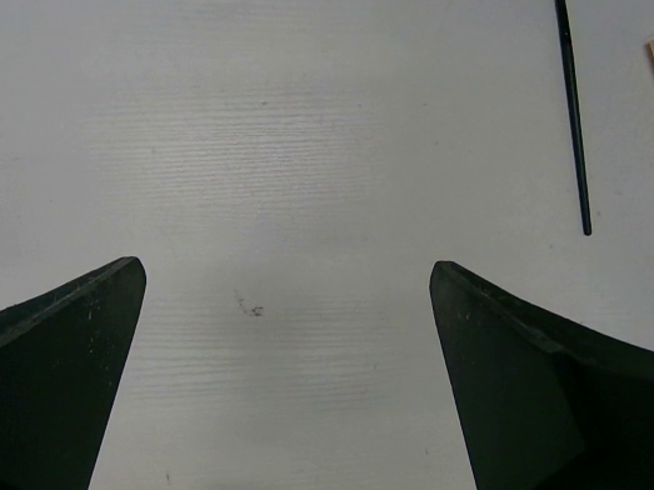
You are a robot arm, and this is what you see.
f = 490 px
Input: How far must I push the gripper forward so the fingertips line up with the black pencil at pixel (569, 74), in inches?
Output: Roughly 7.5 in
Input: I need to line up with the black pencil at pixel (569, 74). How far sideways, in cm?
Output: Right 17.7 cm
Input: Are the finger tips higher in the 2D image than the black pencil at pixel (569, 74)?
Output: No
